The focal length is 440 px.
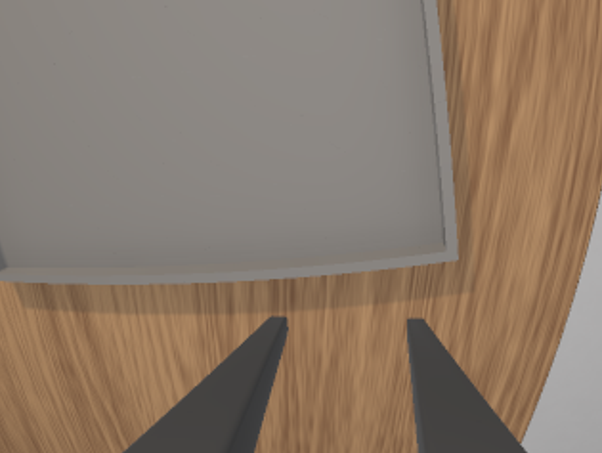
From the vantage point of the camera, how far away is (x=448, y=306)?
0.20m

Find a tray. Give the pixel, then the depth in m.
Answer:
[207,54], 0.173 m

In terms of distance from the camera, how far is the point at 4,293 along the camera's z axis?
25.2cm

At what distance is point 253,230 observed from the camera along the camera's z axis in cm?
19.9

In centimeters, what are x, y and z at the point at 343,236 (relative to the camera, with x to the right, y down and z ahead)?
(1.8, 0.4, 19.3)

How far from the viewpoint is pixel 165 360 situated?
0.24m

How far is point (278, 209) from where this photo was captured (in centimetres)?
19.3

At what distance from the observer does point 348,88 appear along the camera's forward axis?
0.17m

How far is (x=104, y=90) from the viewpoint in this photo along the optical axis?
0.19 meters

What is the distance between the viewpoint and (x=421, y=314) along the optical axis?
0.676 ft
